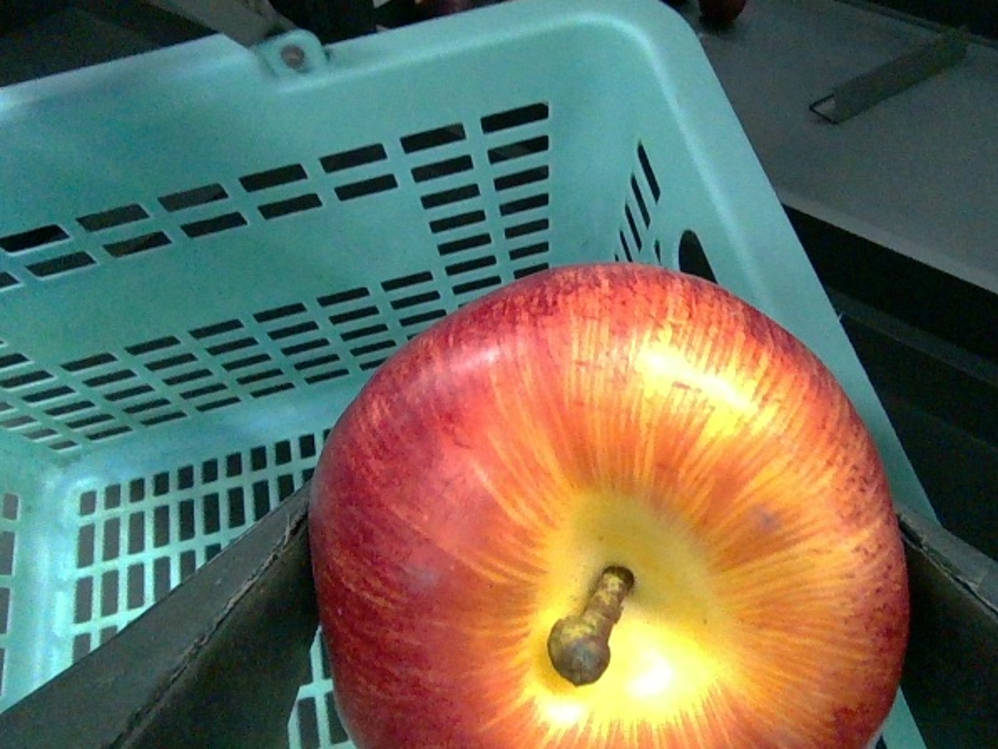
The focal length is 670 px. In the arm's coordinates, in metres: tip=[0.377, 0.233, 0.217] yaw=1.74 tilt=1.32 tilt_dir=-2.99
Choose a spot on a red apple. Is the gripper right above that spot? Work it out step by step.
Red apple: pixel (611, 517)
Where the gripper would land: (587, 504)
Offset right in the picture ≈ -0.002 m
Offset up in the picture ≈ -0.017 m
Picture right, in the arm's axes = (cos(yaw), sin(yaw)) = (cos(1.74), sin(1.74)) = (-0.168, 0.986)
Picture up, in the arm's axes = (-sin(yaw), cos(yaw)) = (-0.986, -0.168)
Move = offset right × picture right + offset up × picture up = -0.002 × (-0.168, 0.986) + (-0.017) × (-0.986, -0.168) = (0.017, 0.001) m
Goal = tip + move = (0.377, 0.233) + (0.017, 0.001) = (0.394, 0.234) m
Length of the move = √(0.017² + 0.001²) = 0.017 m
Lined up (within 0.02 m)? 0.017 < 0.02, so yes
